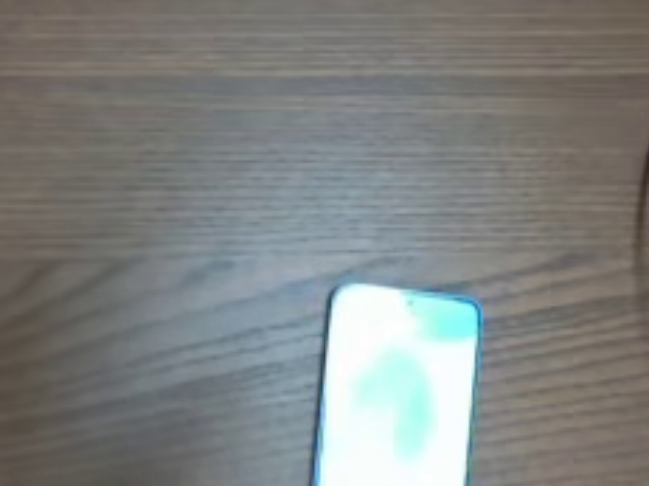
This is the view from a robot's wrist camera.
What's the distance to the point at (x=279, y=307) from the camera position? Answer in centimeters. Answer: 44.5 cm
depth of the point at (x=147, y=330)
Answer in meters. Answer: 0.432 m
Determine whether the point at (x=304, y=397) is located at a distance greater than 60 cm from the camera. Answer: no
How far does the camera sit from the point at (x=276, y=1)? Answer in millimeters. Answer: 469 mm
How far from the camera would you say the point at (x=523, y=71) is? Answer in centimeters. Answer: 48.8 cm
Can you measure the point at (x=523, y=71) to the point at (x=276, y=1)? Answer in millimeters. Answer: 135 mm
